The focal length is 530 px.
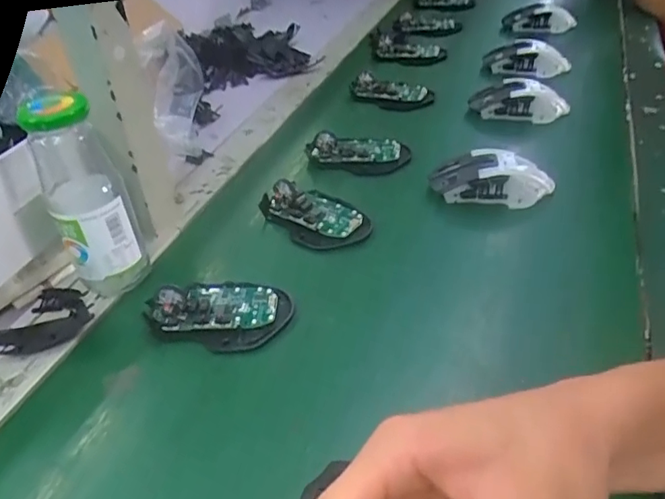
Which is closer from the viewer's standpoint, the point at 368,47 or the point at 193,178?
the point at 193,178

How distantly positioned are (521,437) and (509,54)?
24.74 inches

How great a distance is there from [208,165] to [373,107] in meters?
0.23

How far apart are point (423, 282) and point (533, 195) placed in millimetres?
143

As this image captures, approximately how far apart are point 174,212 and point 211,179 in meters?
0.07

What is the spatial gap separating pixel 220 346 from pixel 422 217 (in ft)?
0.80

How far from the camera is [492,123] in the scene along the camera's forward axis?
0.66m

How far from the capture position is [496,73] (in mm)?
729

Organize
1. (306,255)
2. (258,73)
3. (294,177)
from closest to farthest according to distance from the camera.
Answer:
(306,255) < (294,177) < (258,73)

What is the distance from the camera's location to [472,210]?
52.9cm

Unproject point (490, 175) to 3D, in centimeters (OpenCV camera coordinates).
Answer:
(14.6, -6.9, 50.9)

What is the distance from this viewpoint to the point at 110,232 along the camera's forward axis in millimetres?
407

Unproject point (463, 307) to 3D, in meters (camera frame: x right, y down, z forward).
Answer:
(0.149, 0.066, 0.626)

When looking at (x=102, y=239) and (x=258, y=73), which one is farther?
(x=258, y=73)

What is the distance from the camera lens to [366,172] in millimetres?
577

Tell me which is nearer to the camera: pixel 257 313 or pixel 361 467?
pixel 361 467

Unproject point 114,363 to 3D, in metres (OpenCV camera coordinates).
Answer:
(-0.185, 0.097, 0.440)

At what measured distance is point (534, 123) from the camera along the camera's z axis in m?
0.65

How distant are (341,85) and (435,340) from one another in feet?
1.17

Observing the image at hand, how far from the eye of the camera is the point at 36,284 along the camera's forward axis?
447 millimetres

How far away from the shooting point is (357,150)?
1.950 ft

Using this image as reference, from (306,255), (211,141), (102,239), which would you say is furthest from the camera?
(211,141)

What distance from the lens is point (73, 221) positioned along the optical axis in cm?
39.0
